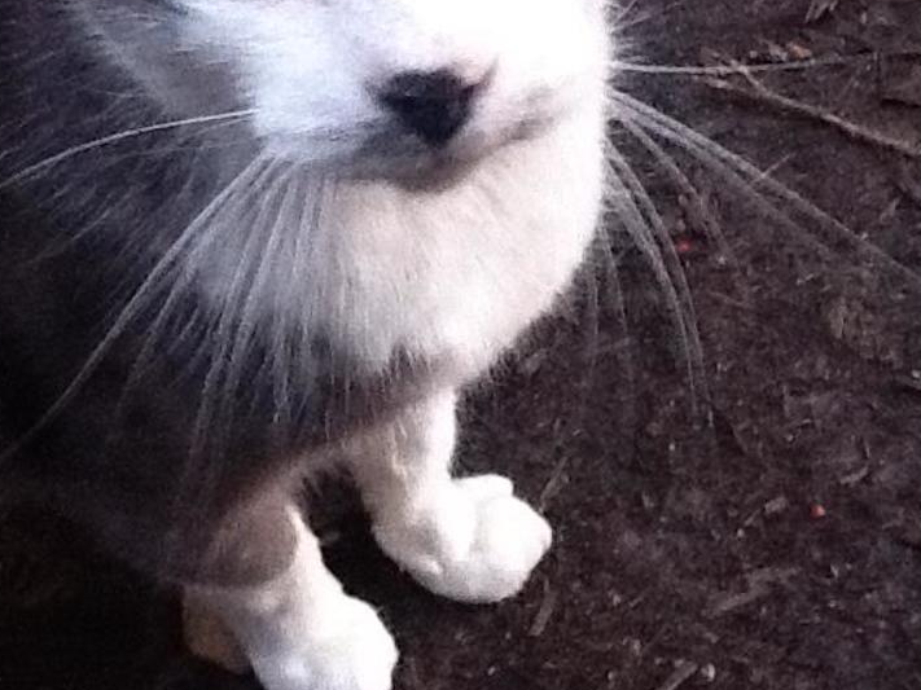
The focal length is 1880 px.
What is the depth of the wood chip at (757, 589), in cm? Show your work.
Edge pixels: (710, 619), (788, 566)
Physical size ≈ 2.3 cm
Size in the image = √((788 − 710)² + (619 − 566)²) = 94 px
Depth = focal length × physical size / size in the image = 1880 × 2.3 / 94 = 46.0 cm
